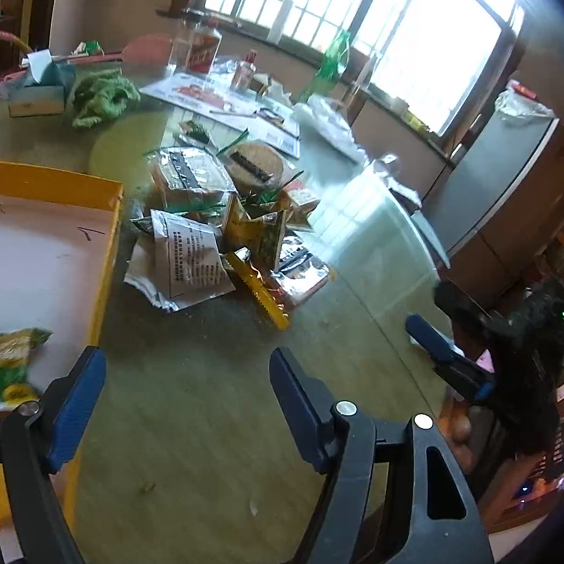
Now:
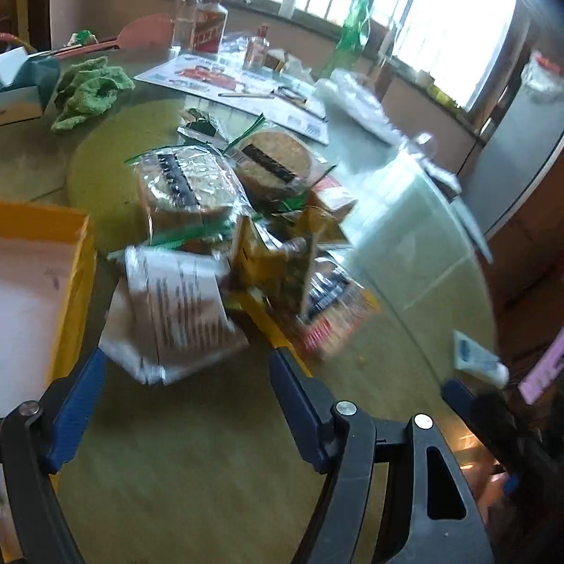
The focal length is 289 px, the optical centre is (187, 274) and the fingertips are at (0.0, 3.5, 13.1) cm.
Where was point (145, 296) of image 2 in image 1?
[165, 241]
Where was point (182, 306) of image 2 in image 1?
[191, 251]
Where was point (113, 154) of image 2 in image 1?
[125, 150]
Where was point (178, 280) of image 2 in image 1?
[188, 233]
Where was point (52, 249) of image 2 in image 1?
[84, 211]
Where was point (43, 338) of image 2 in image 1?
[79, 277]
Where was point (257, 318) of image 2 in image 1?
[241, 272]
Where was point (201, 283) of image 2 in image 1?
[204, 237]
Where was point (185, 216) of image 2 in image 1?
[191, 194]
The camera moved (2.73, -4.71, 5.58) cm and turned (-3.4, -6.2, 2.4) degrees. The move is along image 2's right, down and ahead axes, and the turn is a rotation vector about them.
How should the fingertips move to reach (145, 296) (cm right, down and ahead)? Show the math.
In image 1: (165, 241)
Lens distortion: small
Without the rotation = (165, 241) rotated by (3.4, 6.2, -2.4) degrees = (195, 224)
Parallax in y = 224 - 296 = -72 px
Pixels from centre = 224 - 274 = -50 px
Depth = (focal length * move down - pixels from centre * move ahead) / parallax = (289 * (-4.71) - (-50) * 5.58) / (-72) = (-1361.19 - (-279)) / (-72) = -1082.19 / (-72) = 15.0 cm
Right of the camera = (x - centre x) * depth / focal length = (145 - 187) * 15.0 / 289 = -2.2 cm
Down from the camera = (y - centre y) * depth / focal length = (296 - 274) * 15.0 / 289 = 1.1 cm
Offset = (right, down, depth) - fingertips = (-2.2, 1.1, 15.0) - (0.0, 3.5, 13.1) = (-2.2, -2.4, 1.9) cm
Would the fingertips close on that exact spot? no
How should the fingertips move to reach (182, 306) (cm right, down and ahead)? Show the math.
In image 1: (191, 251)
Lens distortion: small
Without the rotation = (191, 251) rotated by (3.4, 6.2, -2.4) degrees = (221, 233)
Parallax in y = 233 - 306 = -73 px
Pixels from centre = 233 - 274 = -41 px
Depth = (focal length * move down - pixels from centre * move ahead) / parallax = (289 * (-4.71) - (-41) * 5.58) / (-73) = (-1361.19 - (-228.78)) / (-73) = -1132.41 / (-73) = 15.5 cm
Right of the camera = (x - centre x) * depth / focal length = (182 - 187) * 15.5 / 289 = -0.3 cm
Down from the camera = (y - centre y) * depth / focal length = (306 - 274) * 15.5 / 289 = 1.7 cm
Offset = (right, down, depth) - fingertips = (-0.3, 1.7, 15.5) - (0.0, 3.5, 13.1) = (-0.3, -1.8, 2.4) cm
Would the fingertips close on that exact spot? no
